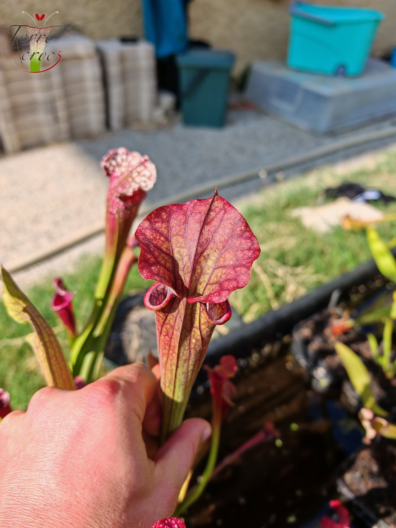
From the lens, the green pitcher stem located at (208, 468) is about 14 in away.
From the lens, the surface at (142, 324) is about 22 in away.
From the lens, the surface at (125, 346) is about 22 in away.
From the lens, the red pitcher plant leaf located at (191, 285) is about 10 in away.
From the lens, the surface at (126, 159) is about 13 in away.
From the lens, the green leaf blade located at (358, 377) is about 18 in away.
